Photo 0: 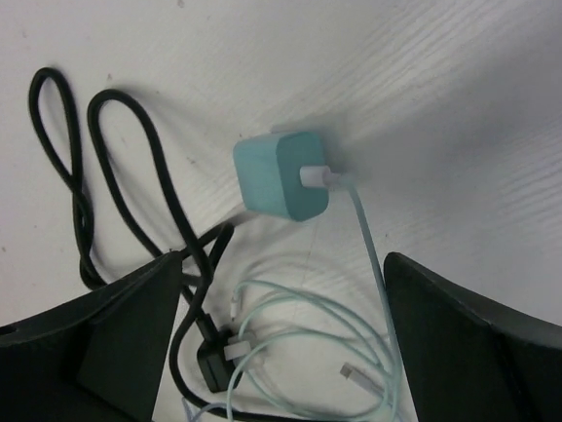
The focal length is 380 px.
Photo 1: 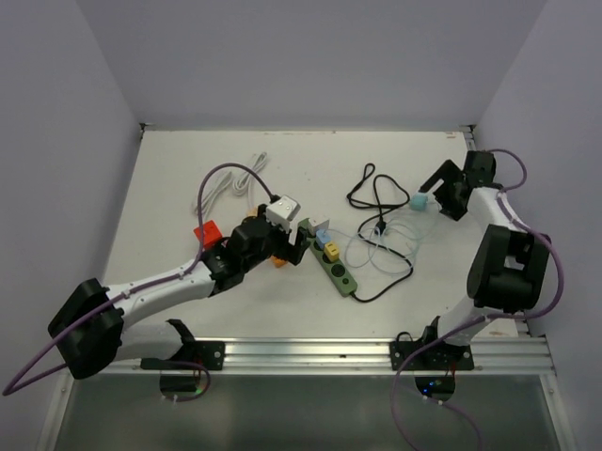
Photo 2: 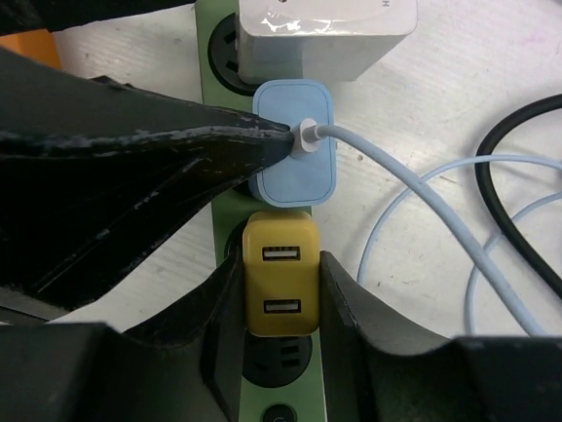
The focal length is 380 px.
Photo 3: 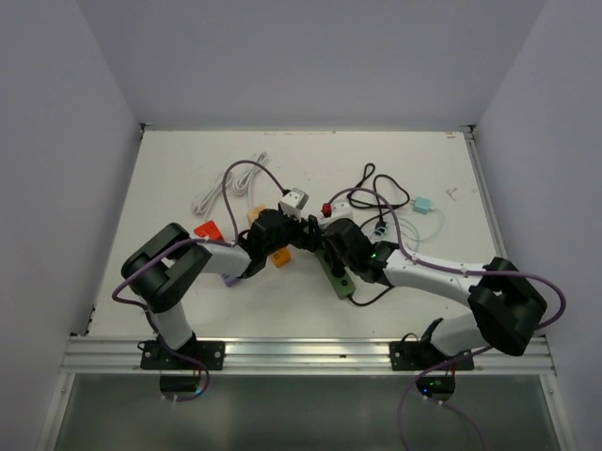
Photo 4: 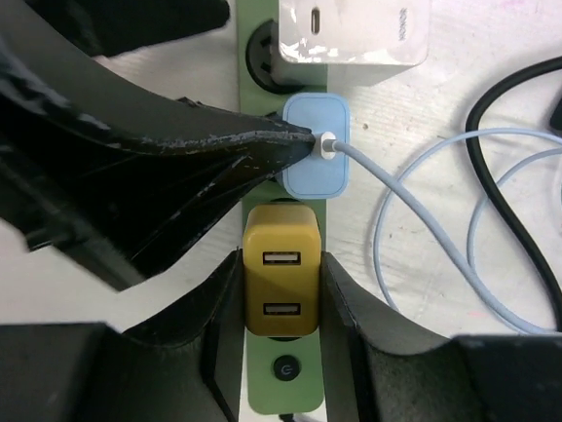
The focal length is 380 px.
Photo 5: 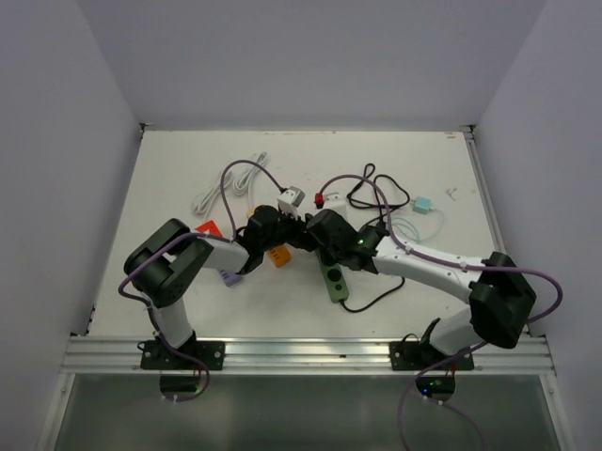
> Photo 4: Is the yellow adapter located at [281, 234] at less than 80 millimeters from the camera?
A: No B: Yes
A
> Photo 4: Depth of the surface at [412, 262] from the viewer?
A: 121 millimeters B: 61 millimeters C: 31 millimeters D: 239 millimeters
D
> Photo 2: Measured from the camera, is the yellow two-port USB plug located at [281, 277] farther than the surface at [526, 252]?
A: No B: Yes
A
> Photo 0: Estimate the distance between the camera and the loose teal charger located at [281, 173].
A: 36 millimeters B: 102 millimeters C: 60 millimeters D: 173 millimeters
D
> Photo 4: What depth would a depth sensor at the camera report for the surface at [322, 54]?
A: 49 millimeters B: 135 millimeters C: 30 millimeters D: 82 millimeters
B
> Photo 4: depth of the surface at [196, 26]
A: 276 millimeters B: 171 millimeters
B
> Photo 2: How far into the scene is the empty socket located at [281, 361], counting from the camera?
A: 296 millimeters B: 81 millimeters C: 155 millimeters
C
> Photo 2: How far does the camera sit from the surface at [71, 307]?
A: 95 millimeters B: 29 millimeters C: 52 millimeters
A
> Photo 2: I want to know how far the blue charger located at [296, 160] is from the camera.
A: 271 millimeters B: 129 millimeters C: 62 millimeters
B
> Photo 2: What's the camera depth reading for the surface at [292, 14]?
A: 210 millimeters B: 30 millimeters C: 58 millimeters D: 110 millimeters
D
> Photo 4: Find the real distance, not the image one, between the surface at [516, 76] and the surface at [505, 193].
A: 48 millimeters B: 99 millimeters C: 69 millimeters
C
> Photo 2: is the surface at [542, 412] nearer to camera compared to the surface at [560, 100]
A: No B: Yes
B
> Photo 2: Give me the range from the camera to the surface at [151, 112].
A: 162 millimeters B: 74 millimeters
B
